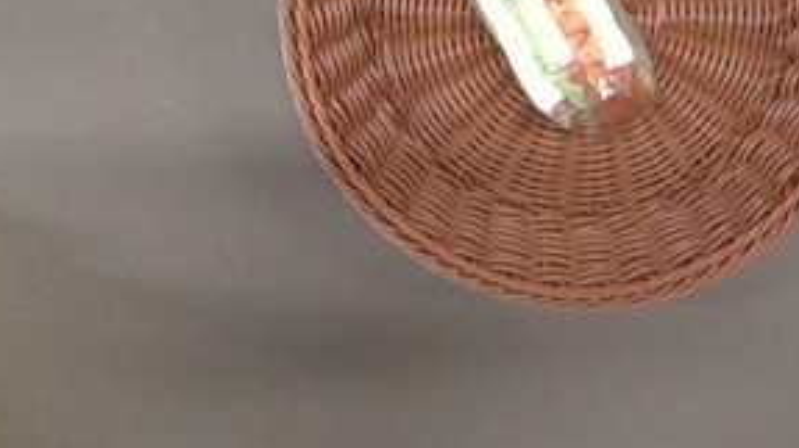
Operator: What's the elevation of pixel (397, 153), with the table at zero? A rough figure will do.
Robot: 1 in
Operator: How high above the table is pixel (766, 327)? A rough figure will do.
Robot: 0 in
